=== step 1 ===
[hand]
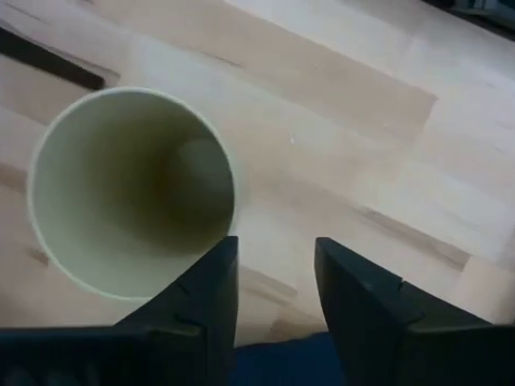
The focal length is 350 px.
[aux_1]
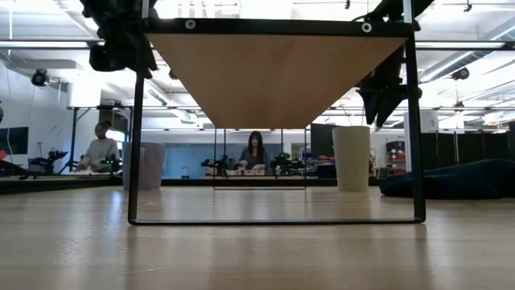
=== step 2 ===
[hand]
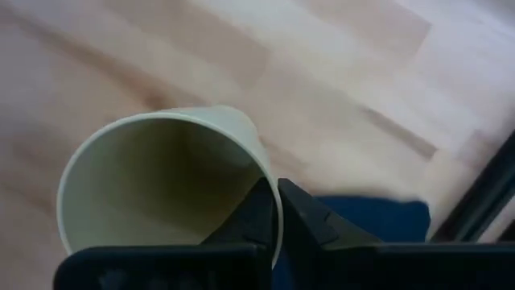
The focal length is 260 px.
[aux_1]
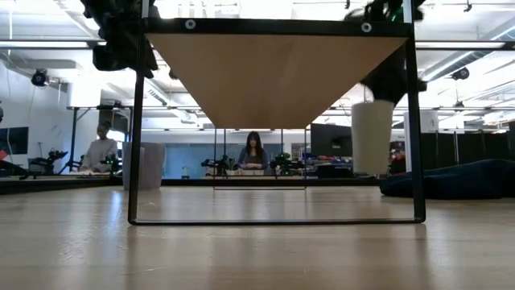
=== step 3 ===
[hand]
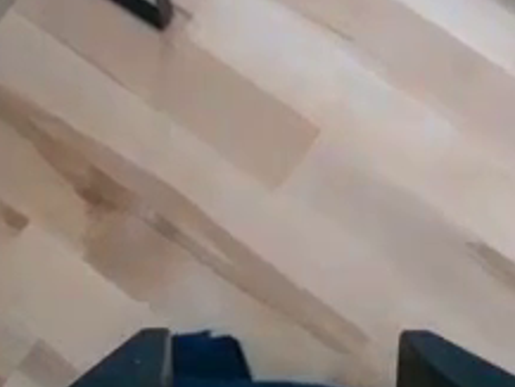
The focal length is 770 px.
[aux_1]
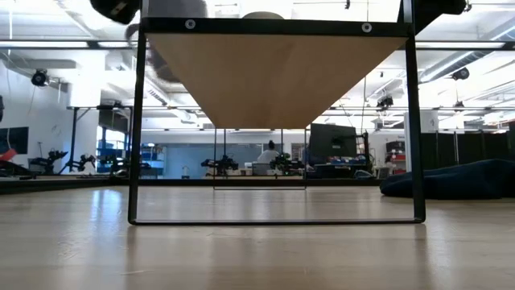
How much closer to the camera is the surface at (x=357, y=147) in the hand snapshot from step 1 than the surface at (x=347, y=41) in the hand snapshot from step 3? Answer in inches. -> 7.5
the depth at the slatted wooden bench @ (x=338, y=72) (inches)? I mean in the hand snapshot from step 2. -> 9.5
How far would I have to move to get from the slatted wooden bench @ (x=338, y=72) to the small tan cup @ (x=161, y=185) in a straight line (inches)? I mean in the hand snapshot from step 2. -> 7.1
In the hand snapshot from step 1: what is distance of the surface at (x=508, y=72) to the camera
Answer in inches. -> 9.3
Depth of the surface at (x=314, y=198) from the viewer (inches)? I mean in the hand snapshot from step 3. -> 16.1
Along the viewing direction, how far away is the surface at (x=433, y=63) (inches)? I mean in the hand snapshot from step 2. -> 9.2
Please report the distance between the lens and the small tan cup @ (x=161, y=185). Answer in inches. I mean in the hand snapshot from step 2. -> 6.4
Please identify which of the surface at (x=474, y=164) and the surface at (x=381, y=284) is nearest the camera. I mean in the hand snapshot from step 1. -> surface at (x=381, y=284)
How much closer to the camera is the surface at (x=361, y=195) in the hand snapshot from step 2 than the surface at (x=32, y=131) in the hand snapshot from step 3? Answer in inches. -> 6.4
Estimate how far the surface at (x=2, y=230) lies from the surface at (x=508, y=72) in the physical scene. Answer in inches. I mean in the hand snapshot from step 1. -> 14.9
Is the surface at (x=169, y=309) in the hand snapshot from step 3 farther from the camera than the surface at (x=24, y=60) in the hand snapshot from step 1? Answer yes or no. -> Yes.
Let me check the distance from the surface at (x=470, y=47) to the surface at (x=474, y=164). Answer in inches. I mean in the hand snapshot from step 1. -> 3.1
